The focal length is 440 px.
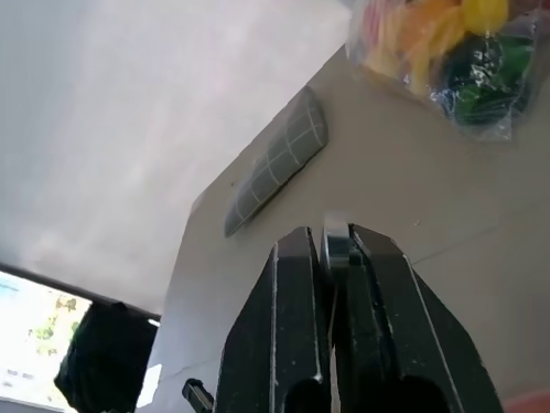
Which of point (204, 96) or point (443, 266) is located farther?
point (204, 96)

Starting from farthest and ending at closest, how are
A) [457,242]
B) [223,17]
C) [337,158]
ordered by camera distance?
[223,17], [337,158], [457,242]

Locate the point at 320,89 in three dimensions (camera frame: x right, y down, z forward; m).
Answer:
(0.065, -0.166, 0.615)

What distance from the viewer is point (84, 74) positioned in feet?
3.085

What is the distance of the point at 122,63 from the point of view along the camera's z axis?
2.991ft

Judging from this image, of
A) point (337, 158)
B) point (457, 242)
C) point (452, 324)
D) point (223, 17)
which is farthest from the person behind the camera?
point (223, 17)

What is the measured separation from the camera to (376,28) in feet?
1.271

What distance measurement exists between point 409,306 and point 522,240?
222mm

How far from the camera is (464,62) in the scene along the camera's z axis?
28.5cm

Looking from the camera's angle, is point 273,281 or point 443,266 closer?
point 273,281

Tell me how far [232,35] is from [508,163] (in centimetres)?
68.6

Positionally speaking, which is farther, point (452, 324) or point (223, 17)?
point (223, 17)

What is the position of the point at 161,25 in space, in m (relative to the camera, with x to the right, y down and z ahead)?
(-0.220, -0.350, 0.841)

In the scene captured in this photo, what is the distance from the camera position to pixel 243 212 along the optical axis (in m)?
0.617

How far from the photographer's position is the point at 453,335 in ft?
0.209

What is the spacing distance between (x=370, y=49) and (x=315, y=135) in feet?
0.485

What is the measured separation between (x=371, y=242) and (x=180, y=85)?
0.931 m

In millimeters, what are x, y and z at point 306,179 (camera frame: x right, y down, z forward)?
(40, -33, 535)

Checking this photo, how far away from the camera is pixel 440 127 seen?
35.2 cm

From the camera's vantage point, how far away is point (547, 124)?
266mm

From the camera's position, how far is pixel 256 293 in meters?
0.075

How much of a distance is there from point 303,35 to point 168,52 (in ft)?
0.917
